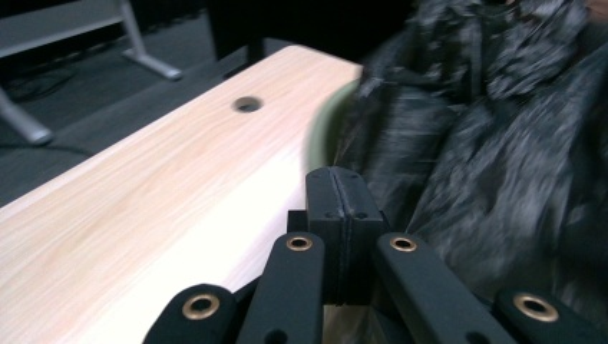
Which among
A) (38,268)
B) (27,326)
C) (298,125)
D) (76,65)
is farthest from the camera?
(76,65)

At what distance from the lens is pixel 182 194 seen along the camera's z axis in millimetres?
393

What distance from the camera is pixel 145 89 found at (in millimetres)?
1690

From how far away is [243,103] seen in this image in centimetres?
53.6

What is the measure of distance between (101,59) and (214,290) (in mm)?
2339

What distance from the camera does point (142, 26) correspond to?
2.14m

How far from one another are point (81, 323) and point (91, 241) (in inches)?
3.56

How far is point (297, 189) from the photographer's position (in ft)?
1.33

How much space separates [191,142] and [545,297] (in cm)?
46.0

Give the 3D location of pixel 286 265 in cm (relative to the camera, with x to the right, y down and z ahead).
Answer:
(-0.3, 2.0, 6.6)

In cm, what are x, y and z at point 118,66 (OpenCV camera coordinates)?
(-110.8, -63.1, 185.5)

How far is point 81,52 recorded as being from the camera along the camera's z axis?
6.451 ft

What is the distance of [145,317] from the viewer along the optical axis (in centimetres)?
28.9

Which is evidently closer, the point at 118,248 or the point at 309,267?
the point at 309,267

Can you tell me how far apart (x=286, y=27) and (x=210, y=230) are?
1571 mm

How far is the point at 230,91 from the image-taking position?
22.12 inches

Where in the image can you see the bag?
(486, 144)

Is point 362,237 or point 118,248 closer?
point 362,237
